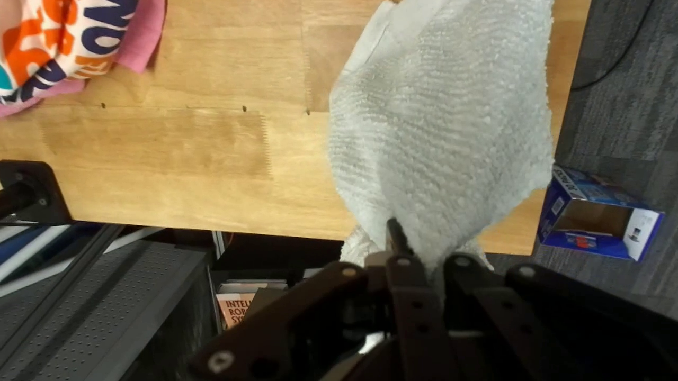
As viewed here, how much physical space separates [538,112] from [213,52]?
314 millimetres

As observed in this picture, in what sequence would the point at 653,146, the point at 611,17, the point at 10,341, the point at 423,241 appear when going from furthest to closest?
1. the point at 653,146
2. the point at 611,17
3. the point at 10,341
4. the point at 423,241

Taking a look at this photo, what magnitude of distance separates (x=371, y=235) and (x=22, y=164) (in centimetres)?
49.7

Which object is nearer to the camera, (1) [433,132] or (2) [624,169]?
(1) [433,132]

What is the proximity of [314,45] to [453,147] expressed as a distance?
0.247 metres

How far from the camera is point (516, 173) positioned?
0.482 ft

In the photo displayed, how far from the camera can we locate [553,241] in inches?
60.29

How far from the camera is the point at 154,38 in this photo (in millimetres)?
368

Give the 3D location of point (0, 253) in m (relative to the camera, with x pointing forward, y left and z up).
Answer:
(1.060, 0.927, -0.166)

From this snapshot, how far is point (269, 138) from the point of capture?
401 millimetres

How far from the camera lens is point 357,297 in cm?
11.9

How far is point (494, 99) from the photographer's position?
0.145m

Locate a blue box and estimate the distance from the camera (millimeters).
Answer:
(595, 212), 1585 millimeters

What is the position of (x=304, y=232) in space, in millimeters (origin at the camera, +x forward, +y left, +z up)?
(447, 42, -46)

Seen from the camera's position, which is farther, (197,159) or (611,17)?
(611,17)

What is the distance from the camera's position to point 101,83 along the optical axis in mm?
404

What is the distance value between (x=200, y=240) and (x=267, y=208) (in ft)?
3.957

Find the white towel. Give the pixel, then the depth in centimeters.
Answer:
[445,127], 14.9 centimeters

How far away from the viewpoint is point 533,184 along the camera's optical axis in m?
0.150
